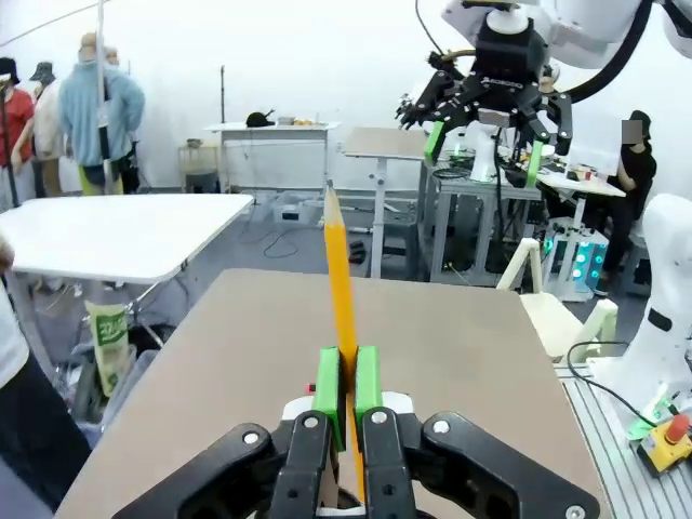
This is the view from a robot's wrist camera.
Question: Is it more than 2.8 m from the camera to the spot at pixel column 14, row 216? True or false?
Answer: false

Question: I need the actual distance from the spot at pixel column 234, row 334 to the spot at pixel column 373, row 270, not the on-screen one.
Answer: 2.01 m

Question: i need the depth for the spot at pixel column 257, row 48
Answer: 3.46 m

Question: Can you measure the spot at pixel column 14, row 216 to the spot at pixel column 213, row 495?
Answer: 1.68 m

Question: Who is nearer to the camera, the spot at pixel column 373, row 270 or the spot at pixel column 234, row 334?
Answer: the spot at pixel column 234, row 334

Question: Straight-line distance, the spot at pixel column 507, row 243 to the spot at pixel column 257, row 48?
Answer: 3.00 m

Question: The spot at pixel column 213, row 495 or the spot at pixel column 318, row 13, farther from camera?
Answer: the spot at pixel column 318, row 13

